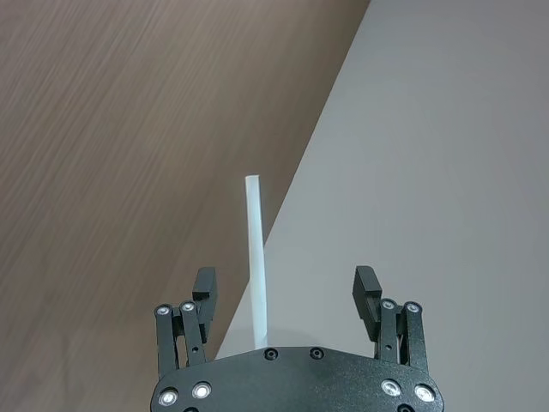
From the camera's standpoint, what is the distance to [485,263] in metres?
0.506

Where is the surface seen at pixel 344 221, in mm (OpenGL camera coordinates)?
(146, -29, -697)

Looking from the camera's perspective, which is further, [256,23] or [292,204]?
[292,204]

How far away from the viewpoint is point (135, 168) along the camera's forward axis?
419 mm

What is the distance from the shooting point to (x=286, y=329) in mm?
709

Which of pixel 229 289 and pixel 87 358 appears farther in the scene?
pixel 229 289

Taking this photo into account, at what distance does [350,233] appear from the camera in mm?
677

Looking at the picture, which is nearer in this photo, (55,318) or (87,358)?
(55,318)

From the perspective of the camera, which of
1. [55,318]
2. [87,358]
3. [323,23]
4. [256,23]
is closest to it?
[55,318]

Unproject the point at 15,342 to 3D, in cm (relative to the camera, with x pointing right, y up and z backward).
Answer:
(-26.9, -14.1, -34.8)

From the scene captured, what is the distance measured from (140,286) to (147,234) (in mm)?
80

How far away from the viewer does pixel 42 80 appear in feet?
0.978

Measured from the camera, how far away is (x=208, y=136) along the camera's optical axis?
528 mm

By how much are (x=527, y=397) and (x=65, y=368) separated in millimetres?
596

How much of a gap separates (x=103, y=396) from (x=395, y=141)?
652mm

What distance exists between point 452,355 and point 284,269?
37.4 cm

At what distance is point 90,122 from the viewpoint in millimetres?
350

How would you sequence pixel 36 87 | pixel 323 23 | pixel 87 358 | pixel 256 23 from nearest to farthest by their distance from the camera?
pixel 36 87, pixel 87 358, pixel 256 23, pixel 323 23

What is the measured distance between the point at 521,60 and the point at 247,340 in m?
0.778

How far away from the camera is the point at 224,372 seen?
11.3cm

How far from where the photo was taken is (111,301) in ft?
1.481

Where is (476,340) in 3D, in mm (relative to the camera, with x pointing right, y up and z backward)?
(292, -191, -480)

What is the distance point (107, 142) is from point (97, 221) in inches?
3.73
